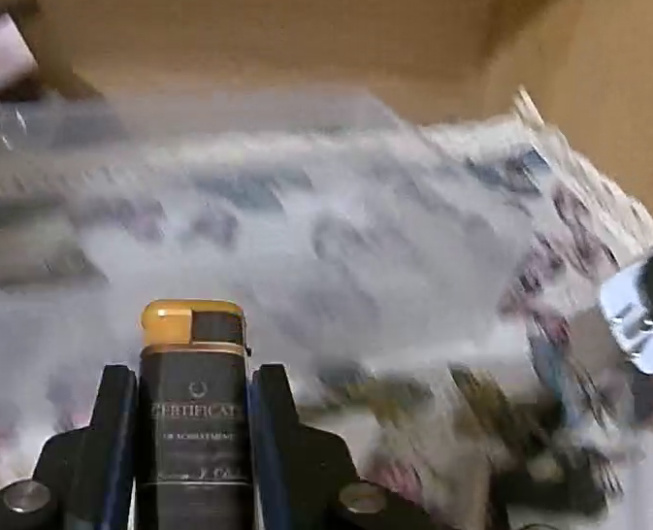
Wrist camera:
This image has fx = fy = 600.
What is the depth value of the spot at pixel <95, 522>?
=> About 7.0 centimetres.
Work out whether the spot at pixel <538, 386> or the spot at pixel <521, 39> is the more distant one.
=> The spot at pixel <521, 39>.
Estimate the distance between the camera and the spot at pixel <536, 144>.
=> About 52.2 centimetres.
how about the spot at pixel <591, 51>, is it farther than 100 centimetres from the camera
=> No.
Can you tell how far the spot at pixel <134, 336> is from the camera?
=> About 20.8 centimetres.
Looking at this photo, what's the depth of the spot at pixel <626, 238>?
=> About 45.5 centimetres.
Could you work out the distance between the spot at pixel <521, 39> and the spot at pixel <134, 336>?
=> About 47.7 centimetres.
